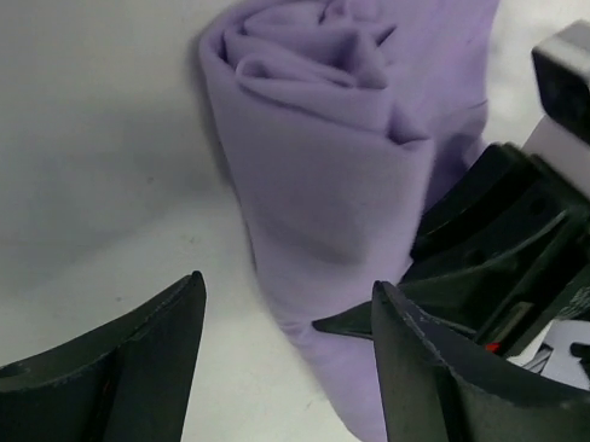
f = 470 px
What's the as-the-crow-flies distance from the surface at (276,207) to the surface at (197,29)?
Answer:
6.6 centimeters
Distance between the surface at (401,207) and the surface at (352,333) please
Answer:
9.5 centimeters
Tell me the distance from the viewpoint to the surface at (197,29).
Answer:
15.5 centimeters
Range to the surface at (440,341)?
Answer:
9.4 centimeters
